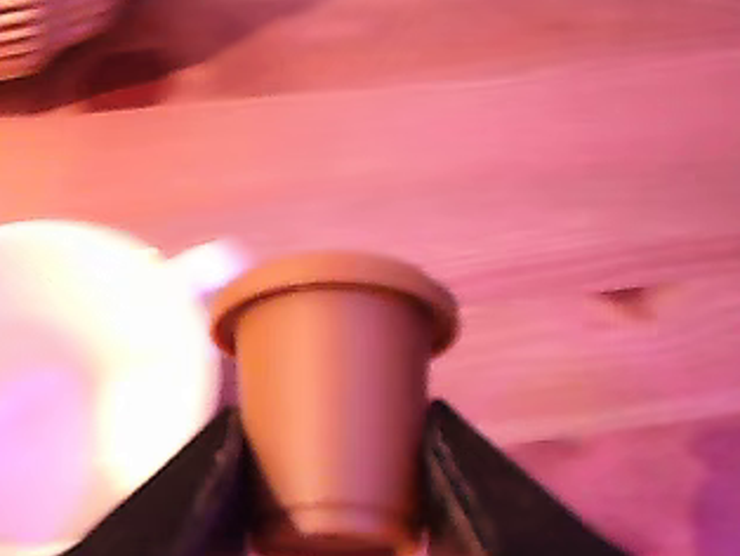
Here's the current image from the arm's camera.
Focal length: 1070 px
Is distance camera to the brown coffee capsule near <331, 392> smaller than 17 cm? Answer in JSON.

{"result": true}

Can you see whether point <444, 8> or the cup near <8, 387> is farther from the camera? Answer in JSON.

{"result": "point <444, 8>"}

Depth to the table near <705, 100>, please. Report lengths in cm. Answer in JSON.

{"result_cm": 41.5}

From where this photo was taken, how far away is point <387, 22>, in cm? Answer in JSON.

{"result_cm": 41.3}

